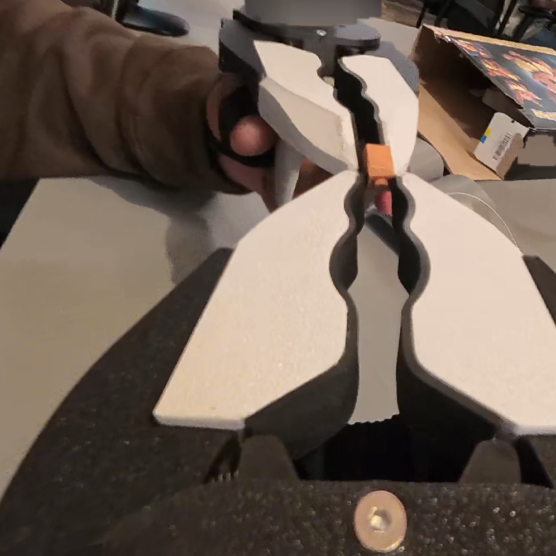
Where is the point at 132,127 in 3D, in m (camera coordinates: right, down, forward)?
(-0.092, -0.103, 0.316)

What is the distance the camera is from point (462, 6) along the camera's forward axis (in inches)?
86.07

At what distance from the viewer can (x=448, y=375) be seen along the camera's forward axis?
0.069 metres

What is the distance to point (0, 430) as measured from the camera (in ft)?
0.828

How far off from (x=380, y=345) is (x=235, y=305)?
23.7 cm

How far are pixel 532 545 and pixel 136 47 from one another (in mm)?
340

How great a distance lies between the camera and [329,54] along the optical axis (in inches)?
8.15

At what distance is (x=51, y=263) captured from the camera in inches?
12.35

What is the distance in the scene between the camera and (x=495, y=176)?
475mm

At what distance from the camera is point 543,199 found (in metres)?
0.466

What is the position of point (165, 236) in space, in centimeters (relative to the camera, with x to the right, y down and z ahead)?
(-7.3, -3.3, 34.1)

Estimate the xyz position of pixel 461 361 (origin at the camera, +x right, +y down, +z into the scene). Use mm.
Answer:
(30, 13, 70)

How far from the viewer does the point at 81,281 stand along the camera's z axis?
309mm

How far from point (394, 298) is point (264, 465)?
0.287 m

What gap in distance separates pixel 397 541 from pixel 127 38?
0.358m

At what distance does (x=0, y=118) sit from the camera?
0.344m
